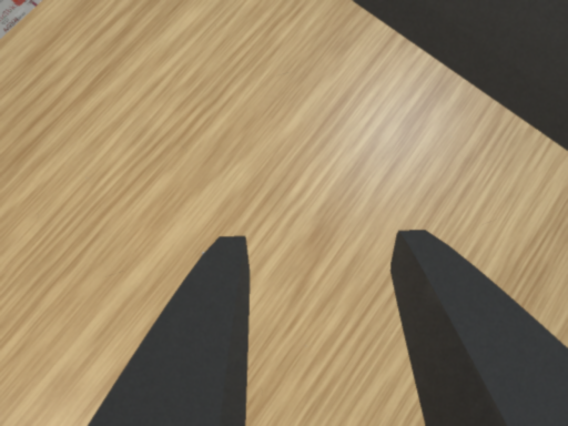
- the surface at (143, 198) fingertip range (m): 0.324
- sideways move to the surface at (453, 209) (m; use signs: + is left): -0.175
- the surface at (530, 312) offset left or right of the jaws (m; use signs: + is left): -0.246
